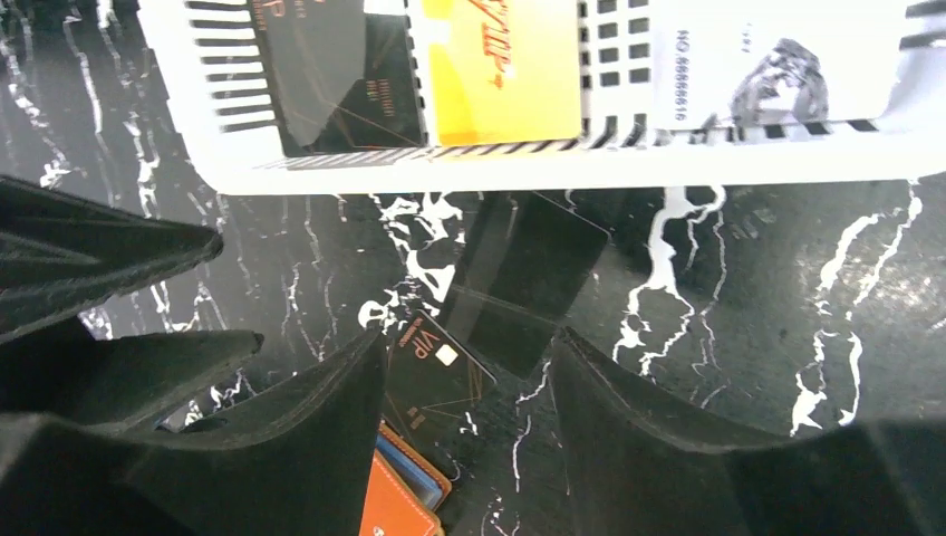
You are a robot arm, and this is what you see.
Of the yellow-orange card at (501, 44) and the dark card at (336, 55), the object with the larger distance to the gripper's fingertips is the dark card.
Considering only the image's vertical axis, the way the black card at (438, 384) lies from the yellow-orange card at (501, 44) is down.
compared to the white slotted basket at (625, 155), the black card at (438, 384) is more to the left in this shot.
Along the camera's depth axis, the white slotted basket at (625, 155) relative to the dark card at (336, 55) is closer.
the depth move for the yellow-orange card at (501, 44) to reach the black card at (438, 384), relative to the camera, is farther
